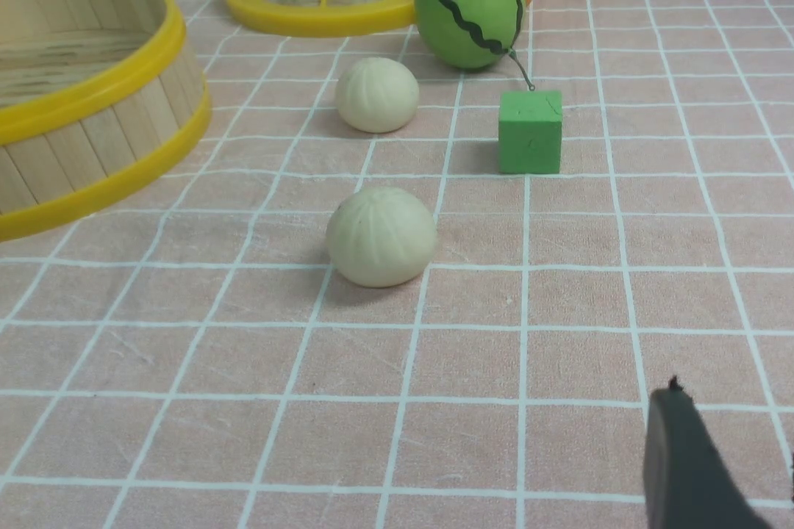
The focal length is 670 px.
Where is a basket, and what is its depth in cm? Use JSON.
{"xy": [104, 98], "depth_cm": 36.6}
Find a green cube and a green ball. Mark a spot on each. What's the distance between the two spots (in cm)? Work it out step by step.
Green cube: at (531, 109), depth ≈ 38.5 cm
Green ball: at (470, 28), depth ≈ 45.0 cm
Offset in the image plane ≈ 7.9 cm
Depth offset = 45.0 - 38.5 = 6.5 cm
Distance = sqrt(offset in the image plane^2 + depth offset^2) = sqrt(7.9^2 + 6.5^2) = 10.2 cm
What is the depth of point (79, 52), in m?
0.490
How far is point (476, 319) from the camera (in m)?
0.313
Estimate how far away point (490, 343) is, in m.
0.301
